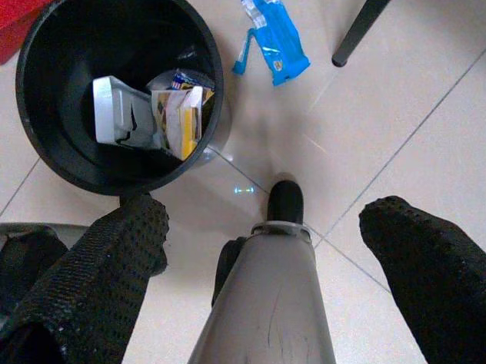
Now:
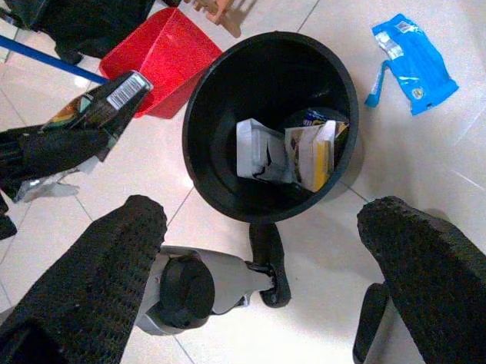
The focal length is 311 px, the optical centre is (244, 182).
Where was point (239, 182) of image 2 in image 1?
[99, 149]
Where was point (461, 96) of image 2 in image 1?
[312, 72]
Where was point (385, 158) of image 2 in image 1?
[250, 125]
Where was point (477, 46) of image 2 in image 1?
[324, 27]
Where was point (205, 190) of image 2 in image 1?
[55, 159]
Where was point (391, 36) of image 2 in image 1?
[256, 4]
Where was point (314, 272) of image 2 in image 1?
[186, 237]
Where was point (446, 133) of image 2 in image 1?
[300, 104]
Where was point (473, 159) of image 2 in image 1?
[319, 128]
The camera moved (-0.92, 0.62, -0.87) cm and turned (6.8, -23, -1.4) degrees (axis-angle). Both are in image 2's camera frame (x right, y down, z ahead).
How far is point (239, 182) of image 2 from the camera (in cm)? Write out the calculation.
Same point in image 1: (99, 149)
Lens distortion: small
Corrected for the turn = (99, 149) rotated by (-6.8, 23, 1.4) degrees = (234, 186)
Parallax in x = 234 - 239 = -5 px, too small to triangulate
Depth ≈ 55.1 cm
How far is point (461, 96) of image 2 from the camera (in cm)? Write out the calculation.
Same point in image 1: (312, 72)
Lens distortion: small
Corrected for the turn = (312, 72) rotated by (-6.8, 23, 1.4) degrees = (461, 99)
Parallax in y = 99 - 96 = 3 px, too small to triangulate
Depth ≈ 51.0 cm
